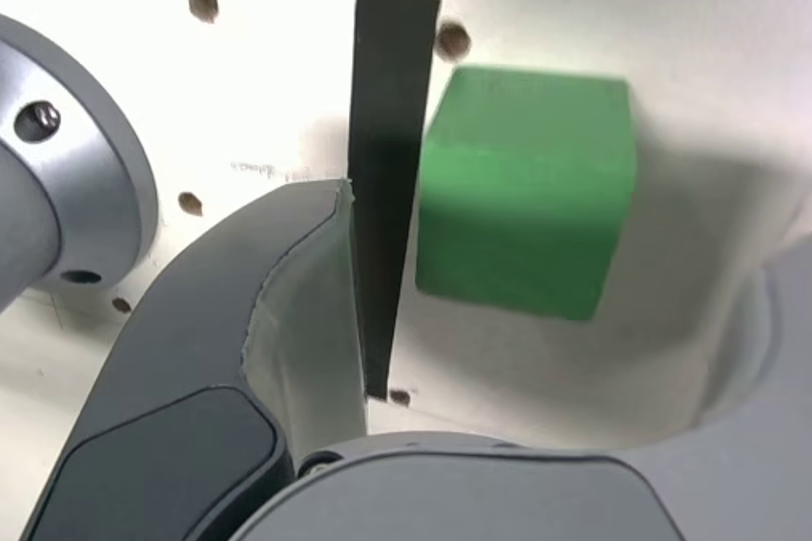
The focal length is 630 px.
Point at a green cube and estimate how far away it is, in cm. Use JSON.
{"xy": [529, 188], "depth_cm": 11.6}
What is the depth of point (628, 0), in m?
0.132
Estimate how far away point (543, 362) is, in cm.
20.1
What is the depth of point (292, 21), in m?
0.157
